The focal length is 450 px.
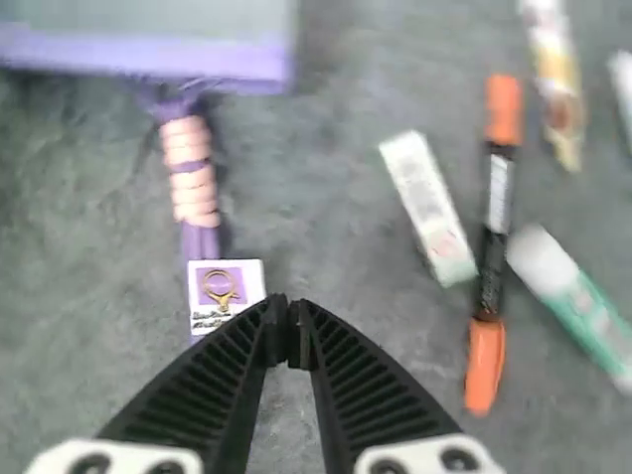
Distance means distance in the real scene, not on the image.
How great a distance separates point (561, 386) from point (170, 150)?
20.6cm

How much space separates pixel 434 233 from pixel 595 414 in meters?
0.126

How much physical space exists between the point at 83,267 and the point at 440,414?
162 mm

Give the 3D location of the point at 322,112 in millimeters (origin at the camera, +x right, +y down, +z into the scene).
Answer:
(3, -53, 191)

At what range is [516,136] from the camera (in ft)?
0.637

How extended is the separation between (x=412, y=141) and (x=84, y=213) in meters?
0.138

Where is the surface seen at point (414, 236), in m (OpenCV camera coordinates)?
(0.044, 0.000, 0.198)

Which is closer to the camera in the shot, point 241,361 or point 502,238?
point 241,361

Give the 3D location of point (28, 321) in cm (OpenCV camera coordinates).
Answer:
(-12.1, 3.6, 19.2)

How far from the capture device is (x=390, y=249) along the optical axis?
19.8cm

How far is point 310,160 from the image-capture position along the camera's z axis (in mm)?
192

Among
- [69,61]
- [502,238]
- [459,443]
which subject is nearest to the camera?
[459,443]

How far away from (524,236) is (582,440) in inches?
4.21

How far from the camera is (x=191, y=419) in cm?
8.5

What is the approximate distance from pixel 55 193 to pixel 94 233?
2.2 cm

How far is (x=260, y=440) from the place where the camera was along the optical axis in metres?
0.204

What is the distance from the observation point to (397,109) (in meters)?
0.193

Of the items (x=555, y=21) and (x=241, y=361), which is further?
(x=555, y=21)

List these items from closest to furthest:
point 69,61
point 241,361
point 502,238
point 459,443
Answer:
1. point 459,443
2. point 241,361
3. point 69,61
4. point 502,238

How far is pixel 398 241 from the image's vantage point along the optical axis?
198 millimetres

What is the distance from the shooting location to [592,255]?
20.5 cm

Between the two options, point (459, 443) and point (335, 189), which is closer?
point (459, 443)

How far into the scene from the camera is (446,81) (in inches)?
7.61
